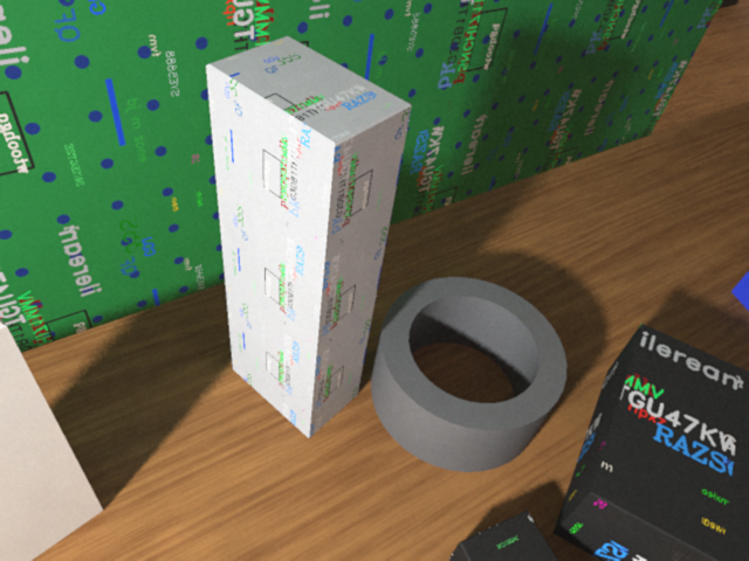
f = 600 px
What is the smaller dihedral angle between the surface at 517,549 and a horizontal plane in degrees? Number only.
0
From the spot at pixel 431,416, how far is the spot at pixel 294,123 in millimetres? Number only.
173
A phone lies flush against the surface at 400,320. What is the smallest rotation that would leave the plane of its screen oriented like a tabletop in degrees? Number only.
0
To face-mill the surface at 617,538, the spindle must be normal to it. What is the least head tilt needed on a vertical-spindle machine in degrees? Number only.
90
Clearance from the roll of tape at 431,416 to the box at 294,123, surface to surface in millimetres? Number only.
9
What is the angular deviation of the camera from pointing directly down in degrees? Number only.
43
